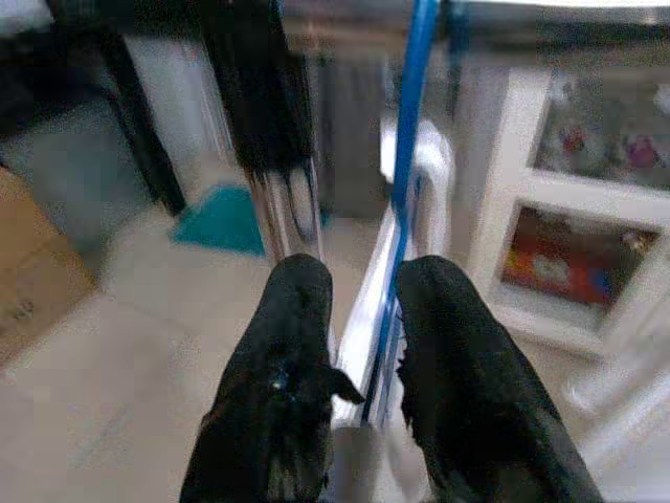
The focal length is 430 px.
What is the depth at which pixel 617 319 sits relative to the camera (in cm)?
83.4

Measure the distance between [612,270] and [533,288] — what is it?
16.0 cm

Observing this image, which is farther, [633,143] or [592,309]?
[592,309]

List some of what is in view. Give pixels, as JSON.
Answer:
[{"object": "blue plastic hanger", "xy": [403, 157]}]

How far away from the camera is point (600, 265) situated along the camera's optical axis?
2.971ft

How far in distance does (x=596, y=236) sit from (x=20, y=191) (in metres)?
1.233

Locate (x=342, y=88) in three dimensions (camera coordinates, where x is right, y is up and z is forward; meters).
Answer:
(0.018, 0.375, 0.979)

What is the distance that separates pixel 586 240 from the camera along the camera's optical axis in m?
0.809

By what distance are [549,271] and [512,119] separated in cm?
40.7

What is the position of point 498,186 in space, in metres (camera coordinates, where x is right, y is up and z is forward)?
(0.296, 0.113, 0.755)

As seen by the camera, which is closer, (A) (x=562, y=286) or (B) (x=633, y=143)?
(B) (x=633, y=143)

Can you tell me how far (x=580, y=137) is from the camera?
0.725 metres

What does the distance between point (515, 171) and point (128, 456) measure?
95.5cm

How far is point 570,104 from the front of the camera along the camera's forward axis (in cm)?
69.8

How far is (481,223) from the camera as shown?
825 mm

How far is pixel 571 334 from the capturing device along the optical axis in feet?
2.950

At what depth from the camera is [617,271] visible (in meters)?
0.867
